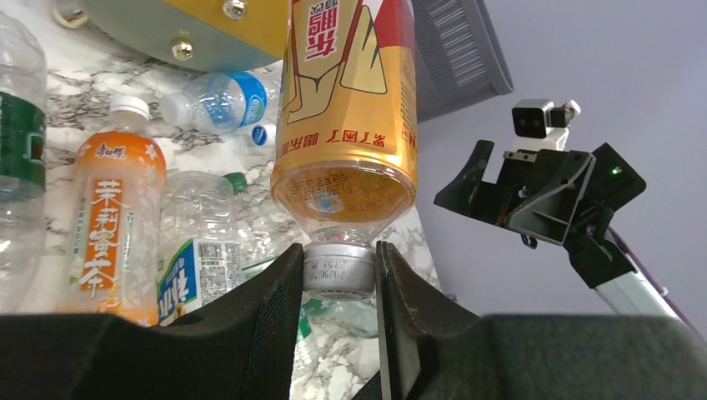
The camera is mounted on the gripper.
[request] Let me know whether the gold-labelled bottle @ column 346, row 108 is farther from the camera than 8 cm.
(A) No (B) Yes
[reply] (B)
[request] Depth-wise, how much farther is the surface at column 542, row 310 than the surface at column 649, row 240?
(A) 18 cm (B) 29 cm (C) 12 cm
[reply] (C)
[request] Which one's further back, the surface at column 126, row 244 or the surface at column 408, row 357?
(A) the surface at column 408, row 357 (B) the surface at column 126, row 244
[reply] (B)
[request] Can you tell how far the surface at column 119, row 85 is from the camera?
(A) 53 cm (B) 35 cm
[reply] (B)
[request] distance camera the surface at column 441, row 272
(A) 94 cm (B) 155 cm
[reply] (A)
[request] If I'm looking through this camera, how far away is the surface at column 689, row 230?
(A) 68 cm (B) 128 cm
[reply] (A)
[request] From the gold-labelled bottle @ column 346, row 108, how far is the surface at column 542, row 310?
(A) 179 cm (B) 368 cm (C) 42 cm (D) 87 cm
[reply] (D)
